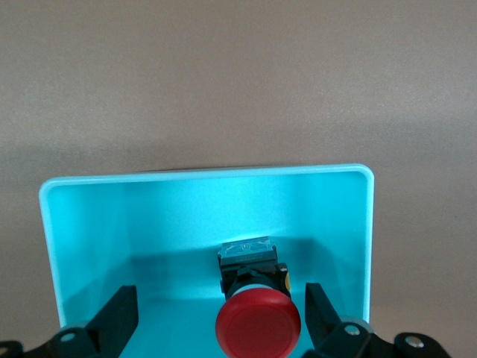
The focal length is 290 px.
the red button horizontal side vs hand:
Right
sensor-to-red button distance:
12.2cm
